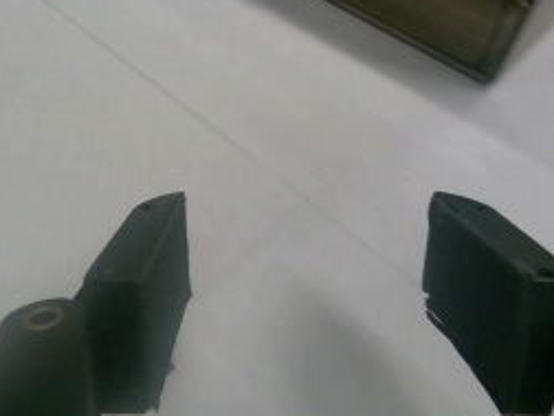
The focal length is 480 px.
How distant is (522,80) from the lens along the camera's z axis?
0.641 feet

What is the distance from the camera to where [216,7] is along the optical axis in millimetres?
216

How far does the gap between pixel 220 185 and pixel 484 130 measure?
0.10 metres

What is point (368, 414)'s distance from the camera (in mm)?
123

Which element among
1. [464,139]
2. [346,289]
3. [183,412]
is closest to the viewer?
[183,412]

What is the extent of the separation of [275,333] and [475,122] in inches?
4.41

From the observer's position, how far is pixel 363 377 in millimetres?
128

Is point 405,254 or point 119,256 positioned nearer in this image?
point 119,256

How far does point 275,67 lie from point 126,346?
0.15 metres

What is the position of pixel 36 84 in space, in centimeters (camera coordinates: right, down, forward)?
(-9.5, -4.8, 18.4)

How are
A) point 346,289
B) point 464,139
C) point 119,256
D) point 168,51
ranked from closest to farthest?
point 119,256, point 346,289, point 464,139, point 168,51

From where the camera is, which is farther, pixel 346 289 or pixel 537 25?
pixel 537 25

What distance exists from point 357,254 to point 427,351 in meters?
0.03

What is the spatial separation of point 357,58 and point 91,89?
10.8 centimetres

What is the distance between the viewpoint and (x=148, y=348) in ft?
0.23

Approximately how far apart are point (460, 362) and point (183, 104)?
128 millimetres

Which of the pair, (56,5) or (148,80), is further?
(56,5)

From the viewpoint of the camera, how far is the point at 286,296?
139mm

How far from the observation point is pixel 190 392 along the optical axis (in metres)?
0.12

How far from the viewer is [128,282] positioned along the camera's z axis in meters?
0.07

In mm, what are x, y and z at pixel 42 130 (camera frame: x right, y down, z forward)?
(-86, -28, 172)

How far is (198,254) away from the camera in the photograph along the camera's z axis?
146 mm

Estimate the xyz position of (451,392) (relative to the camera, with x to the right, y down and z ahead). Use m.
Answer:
(0.046, 0.048, 0.126)
